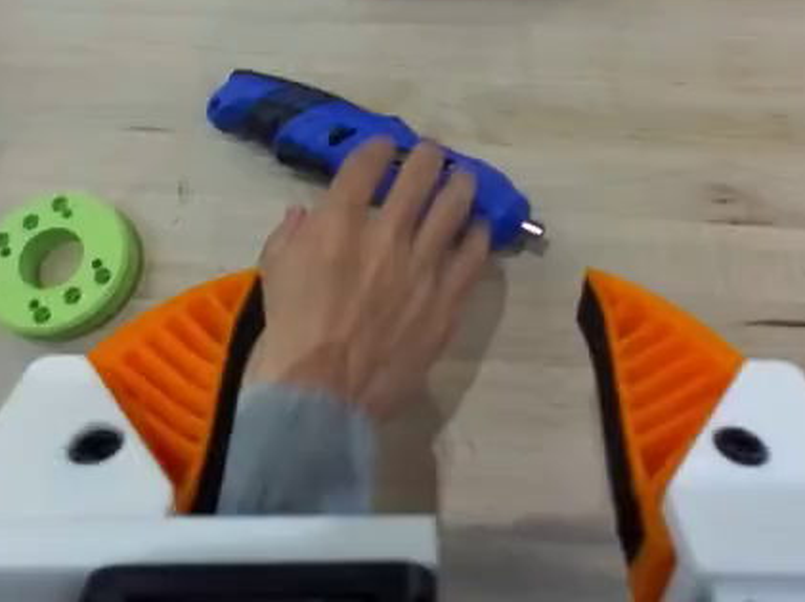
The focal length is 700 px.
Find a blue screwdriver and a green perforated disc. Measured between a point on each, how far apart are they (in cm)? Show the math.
Blue screwdriver: at (272, 111), depth ≈ 39.3 cm
Green perforated disc: at (56, 312), depth ≈ 39.1 cm
Offset across the image ≈ 16.5 cm
Depth offset = 39.3 - 39.1 = 0.2 cm
Straight-line distance = √(offset across the image² + depth offset²) = √(16.5² + 0.2²) = 16.5 cm
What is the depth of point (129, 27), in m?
0.451
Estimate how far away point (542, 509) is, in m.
0.406
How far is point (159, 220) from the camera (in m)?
0.432
